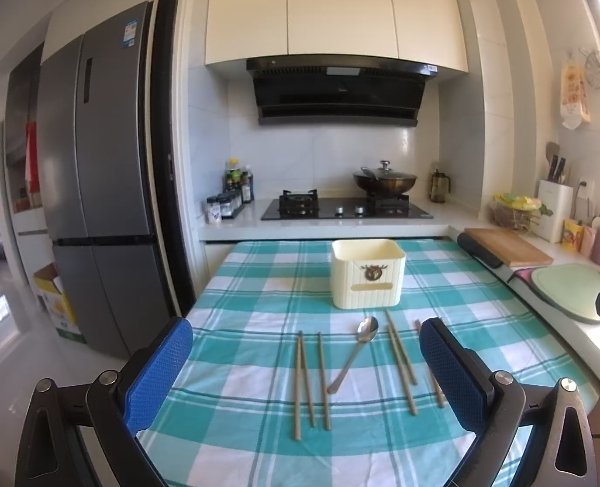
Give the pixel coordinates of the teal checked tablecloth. (254,286)
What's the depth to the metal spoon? 45.2 centimeters
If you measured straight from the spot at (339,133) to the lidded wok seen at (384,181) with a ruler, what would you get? 49.5 centimeters
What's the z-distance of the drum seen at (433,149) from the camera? Not visible
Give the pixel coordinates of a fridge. (97,173)
